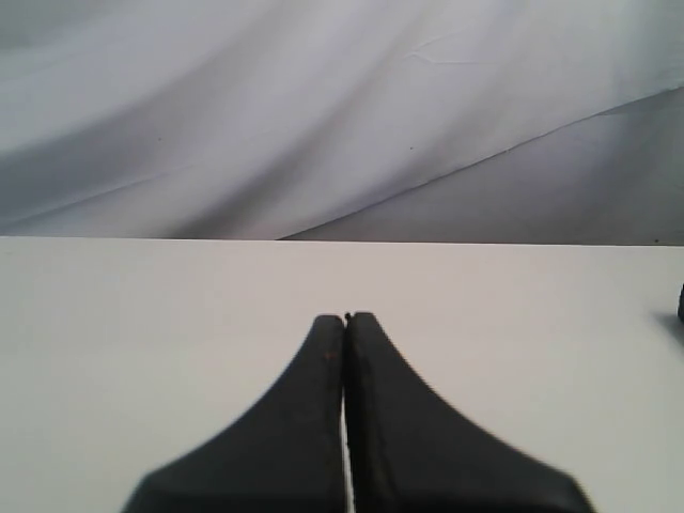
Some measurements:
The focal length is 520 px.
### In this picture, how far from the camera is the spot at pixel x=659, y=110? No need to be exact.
95 centimetres

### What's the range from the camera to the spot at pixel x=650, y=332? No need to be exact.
53 centimetres

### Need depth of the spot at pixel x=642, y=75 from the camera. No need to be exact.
92 centimetres

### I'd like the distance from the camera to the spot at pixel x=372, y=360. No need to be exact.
9 centimetres

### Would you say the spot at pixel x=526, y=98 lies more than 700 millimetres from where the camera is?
yes

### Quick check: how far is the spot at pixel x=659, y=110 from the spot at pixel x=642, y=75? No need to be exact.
8 centimetres

